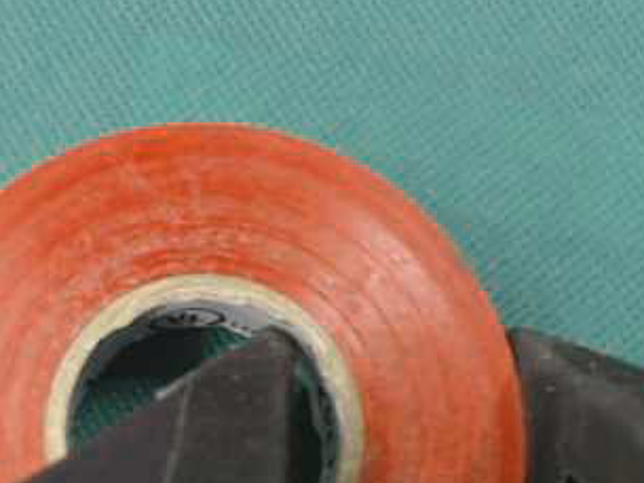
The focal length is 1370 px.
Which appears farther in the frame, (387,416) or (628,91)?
(628,91)

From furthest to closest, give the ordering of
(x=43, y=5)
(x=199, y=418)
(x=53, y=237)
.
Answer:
(x=43, y=5)
(x=53, y=237)
(x=199, y=418)

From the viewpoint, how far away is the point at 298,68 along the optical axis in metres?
0.18

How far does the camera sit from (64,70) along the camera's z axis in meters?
0.18

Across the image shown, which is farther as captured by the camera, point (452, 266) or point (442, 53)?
point (442, 53)

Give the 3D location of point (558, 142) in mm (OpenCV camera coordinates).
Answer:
(31, -13, 186)

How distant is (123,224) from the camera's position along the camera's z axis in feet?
0.50

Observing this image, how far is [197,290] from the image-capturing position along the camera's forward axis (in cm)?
15.5

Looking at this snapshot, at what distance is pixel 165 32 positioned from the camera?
0.18 m

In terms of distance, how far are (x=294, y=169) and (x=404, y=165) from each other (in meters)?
0.03

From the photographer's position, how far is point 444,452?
6.08 inches

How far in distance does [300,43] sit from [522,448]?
0.06 metres

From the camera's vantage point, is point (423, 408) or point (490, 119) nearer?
point (423, 408)

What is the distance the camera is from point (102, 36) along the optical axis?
18.0 centimetres

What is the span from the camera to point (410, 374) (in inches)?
6.13

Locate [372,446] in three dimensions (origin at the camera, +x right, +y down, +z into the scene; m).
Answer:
(0.006, 0.023, 0.154)

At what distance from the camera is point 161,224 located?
154 millimetres

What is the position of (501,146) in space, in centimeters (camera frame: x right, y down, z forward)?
(2.3, -1.2, 18.4)

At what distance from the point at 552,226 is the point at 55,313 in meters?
0.07

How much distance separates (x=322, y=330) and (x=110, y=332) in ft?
0.08

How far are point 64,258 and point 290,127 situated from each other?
0.137 feet

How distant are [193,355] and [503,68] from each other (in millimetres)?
56

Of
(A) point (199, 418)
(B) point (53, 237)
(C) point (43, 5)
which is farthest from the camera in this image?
(C) point (43, 5)
